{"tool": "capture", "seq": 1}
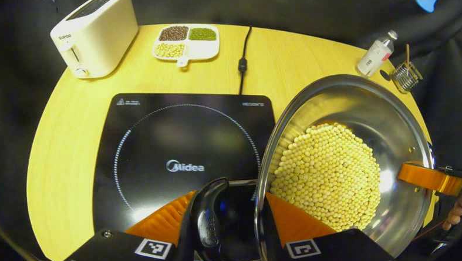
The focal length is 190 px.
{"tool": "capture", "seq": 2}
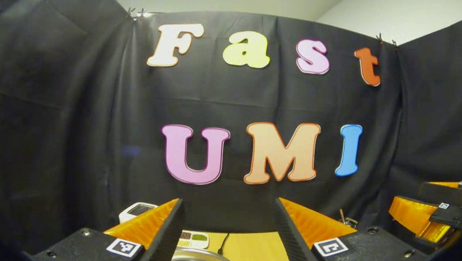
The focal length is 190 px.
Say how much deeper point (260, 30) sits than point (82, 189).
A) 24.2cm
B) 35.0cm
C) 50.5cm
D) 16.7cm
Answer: A)
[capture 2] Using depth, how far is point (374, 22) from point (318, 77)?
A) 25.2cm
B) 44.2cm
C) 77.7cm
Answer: C)
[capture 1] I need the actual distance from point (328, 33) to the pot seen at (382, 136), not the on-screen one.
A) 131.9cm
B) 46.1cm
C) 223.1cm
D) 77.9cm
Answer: B)
